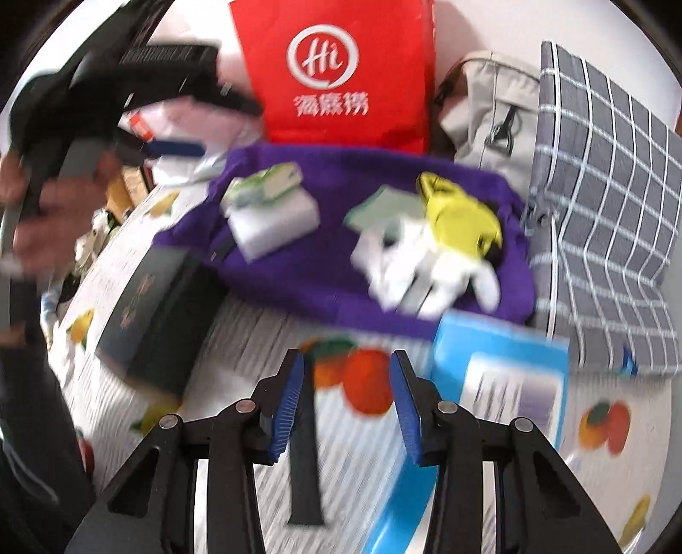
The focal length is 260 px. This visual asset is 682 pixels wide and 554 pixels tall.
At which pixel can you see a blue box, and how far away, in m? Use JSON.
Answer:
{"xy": [512, 384], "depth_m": 0.110}

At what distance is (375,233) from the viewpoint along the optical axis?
8.85 inches

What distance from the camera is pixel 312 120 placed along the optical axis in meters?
0.287

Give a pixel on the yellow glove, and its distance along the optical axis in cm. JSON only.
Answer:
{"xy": [460, 222], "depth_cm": 16.7}

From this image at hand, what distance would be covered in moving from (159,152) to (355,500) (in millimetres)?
302

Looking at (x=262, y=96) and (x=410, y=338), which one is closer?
(x=410, y=338)

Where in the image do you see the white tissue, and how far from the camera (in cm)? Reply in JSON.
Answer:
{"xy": [422, 264], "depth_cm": 16.9}

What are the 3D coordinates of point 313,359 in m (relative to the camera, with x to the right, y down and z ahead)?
(-0.025, 0.053, 0.193)

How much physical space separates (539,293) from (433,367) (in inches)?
4.66

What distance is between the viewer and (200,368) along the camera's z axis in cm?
19.5

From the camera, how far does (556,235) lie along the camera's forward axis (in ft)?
0.568

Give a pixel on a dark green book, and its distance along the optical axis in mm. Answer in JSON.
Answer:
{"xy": [149, 311], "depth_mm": 156}

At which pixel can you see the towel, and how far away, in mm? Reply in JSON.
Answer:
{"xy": [299, 273], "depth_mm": 233}

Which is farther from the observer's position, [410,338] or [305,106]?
[305,106]

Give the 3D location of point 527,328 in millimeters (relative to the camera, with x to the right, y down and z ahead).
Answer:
(136, 29, 163)

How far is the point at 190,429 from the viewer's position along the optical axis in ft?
0.215

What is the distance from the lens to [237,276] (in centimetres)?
19.8

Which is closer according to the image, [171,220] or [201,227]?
[201,227]

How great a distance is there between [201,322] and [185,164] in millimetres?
276

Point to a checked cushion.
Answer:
[605, 205]

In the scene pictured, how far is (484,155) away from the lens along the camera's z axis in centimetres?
24.3

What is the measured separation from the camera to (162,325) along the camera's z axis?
15.6 centimetres

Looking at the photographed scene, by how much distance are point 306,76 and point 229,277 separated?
0.250 metres
